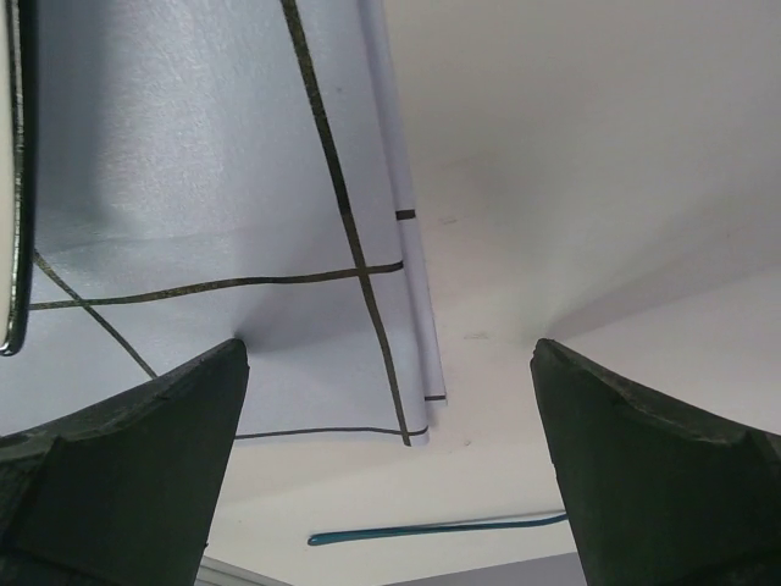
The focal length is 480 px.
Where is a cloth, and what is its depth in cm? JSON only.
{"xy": [226, 188], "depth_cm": 11.3}
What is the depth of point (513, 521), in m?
0.273
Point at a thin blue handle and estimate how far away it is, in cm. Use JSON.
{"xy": [413, 530], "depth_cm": 28.1}
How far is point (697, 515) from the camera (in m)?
0.070
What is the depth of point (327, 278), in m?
0.134
